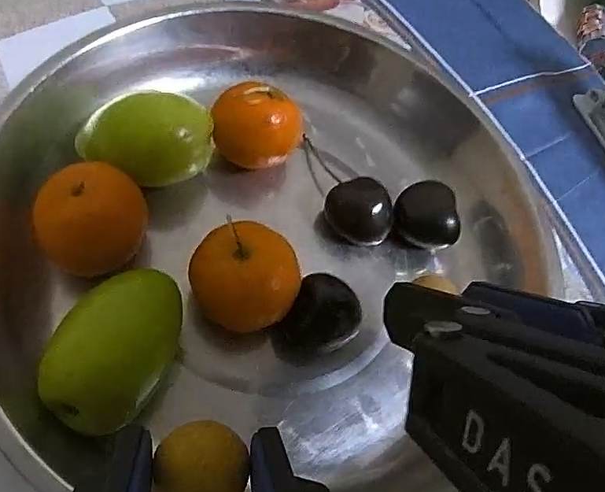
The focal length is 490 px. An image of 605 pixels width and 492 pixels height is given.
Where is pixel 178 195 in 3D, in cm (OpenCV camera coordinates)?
(-4.9, -2.1, 19.0)

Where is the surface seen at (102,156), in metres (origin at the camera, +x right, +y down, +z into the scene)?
(-0.072, -0.035, 0.166)

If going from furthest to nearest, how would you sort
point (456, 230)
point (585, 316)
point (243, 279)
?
point (456, 230)
point (243, 279)
point (585, 316)

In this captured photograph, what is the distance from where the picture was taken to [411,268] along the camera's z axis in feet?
0.665

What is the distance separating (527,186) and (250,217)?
0.123m

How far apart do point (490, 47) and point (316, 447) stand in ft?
0.951

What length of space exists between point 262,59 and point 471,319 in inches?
6.93

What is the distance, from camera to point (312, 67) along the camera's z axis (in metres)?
0.228

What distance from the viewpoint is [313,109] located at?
228mm

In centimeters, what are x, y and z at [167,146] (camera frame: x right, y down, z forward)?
(-4.7, -3.7, 16.8)

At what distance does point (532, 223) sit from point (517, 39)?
0.213m

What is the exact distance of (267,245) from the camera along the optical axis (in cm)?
15.5

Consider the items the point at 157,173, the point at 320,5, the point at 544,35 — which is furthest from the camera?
the point at 544,35

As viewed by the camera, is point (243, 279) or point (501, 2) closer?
point (243, 279)

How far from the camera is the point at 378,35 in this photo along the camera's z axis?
0.223 meters

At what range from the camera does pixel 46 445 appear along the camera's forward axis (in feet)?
0.368

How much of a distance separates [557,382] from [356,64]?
0.200 metres

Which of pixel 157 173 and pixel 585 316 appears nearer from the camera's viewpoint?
pixel 585 316

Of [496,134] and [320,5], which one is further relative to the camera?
[320,5]

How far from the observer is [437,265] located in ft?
0.679

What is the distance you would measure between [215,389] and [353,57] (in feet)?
0.544

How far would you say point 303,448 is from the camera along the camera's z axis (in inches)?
6.18

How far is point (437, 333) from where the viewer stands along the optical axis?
7.8 centimetres
